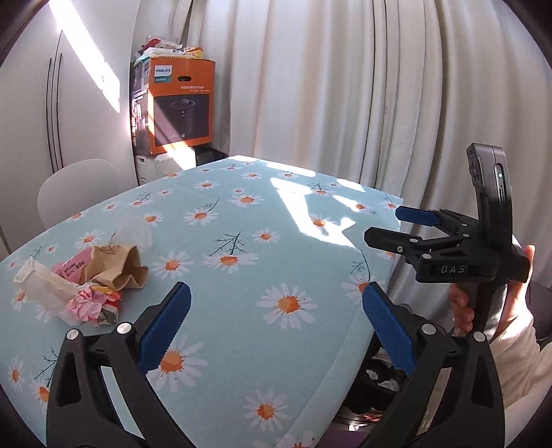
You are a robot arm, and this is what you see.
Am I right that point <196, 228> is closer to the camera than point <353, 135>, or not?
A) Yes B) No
A
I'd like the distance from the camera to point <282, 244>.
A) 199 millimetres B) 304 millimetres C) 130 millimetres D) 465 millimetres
B
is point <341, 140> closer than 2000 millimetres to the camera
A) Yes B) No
A
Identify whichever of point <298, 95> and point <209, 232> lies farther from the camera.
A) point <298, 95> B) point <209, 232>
A
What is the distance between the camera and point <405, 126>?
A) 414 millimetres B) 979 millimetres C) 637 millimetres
C
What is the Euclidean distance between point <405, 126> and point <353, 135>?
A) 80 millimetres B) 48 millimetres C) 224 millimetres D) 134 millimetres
C
